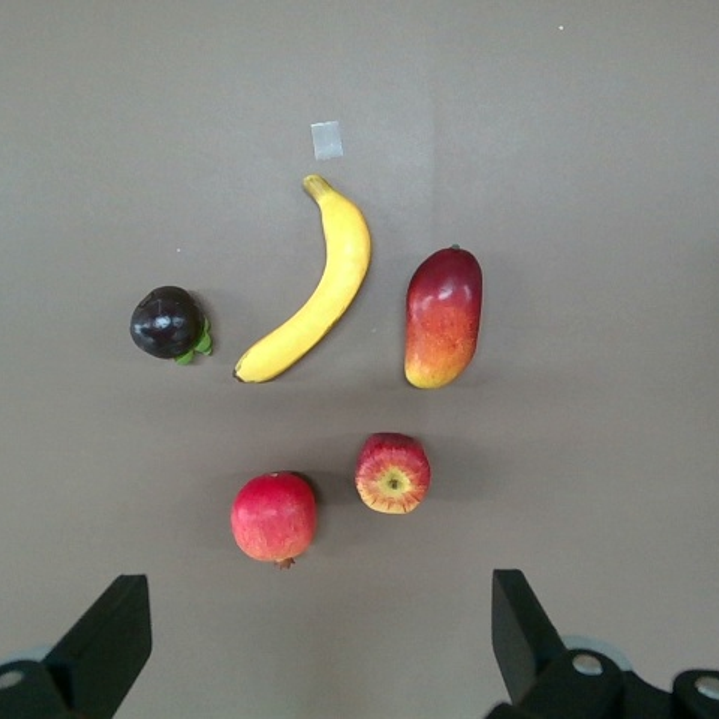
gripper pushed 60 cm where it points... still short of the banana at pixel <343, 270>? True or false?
false

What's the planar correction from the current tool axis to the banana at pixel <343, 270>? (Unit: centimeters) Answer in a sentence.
The sideways and vertical offset from the gripper's axis to the banana at pixel <343, 270> is 0.5 cm left and 11.3 cm up.

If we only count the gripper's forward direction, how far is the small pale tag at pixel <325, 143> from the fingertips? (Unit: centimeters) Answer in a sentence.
Looking down the gripper's axis, the fingertips are behind the small pale tag at pixel <325, 143> by 35.4 cm.

